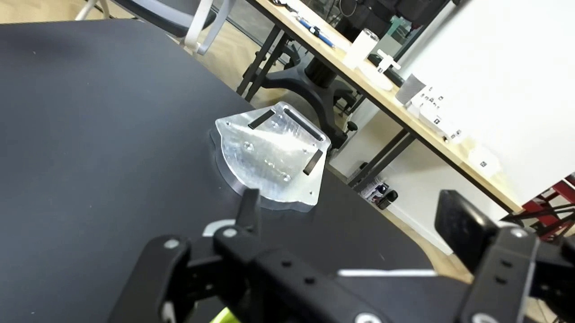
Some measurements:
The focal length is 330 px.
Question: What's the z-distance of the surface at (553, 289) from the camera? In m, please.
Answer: 0.11

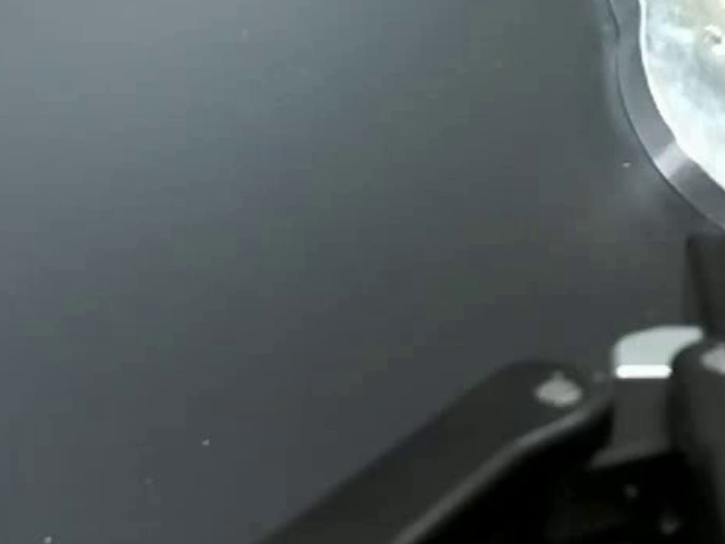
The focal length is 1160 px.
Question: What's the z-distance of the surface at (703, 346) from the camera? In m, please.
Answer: 0.12

